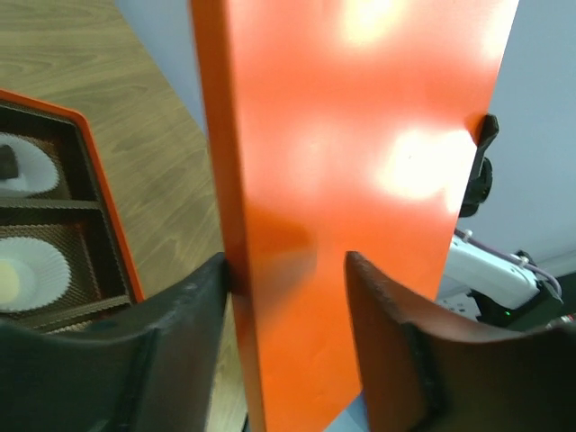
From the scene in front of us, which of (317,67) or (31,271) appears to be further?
(31,271)

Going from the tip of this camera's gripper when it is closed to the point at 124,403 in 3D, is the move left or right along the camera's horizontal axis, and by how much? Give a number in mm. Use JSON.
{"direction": "left", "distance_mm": 28}

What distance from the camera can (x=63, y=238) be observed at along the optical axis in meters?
0.359

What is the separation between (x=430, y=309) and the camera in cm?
8.7

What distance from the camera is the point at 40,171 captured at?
352mm

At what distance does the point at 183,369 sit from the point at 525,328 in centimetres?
52.8

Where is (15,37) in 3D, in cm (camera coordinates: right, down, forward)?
(-33.3, -21.5, 43.0)

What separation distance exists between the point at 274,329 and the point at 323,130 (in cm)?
8.3

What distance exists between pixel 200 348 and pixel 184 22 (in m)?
0.740

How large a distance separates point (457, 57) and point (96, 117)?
0.477m

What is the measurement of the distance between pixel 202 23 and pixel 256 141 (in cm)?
3.5

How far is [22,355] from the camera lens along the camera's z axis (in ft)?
0.135

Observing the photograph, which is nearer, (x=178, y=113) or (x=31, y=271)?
(x=31, y=271)

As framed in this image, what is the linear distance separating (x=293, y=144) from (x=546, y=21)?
715 millimetres

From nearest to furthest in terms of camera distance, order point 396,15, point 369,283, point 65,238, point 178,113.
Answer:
1. point 369,283
2. point 396,15
3. point 65,238
4. point 178,113

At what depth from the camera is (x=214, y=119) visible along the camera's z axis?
0.108 metres

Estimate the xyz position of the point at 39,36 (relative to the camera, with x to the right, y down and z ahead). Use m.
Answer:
(-0.328, -0.232, 0.461)

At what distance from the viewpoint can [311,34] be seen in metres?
0.109

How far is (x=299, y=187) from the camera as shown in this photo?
0.129 m

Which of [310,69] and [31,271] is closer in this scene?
[310,69]

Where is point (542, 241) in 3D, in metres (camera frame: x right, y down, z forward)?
(0.561, 0.062, 0.766)

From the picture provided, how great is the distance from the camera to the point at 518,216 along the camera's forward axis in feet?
2.458

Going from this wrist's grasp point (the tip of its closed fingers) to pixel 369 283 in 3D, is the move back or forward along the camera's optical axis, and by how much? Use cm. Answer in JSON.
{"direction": "back", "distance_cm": 4.0}

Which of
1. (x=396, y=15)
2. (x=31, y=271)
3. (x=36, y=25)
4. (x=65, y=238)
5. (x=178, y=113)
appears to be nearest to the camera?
(x=396, y=15)

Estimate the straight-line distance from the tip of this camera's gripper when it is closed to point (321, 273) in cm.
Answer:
2.0

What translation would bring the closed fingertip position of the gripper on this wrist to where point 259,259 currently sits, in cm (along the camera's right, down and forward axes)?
(-0.9, -0.1, -2.1)

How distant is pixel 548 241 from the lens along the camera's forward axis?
0.764 metres
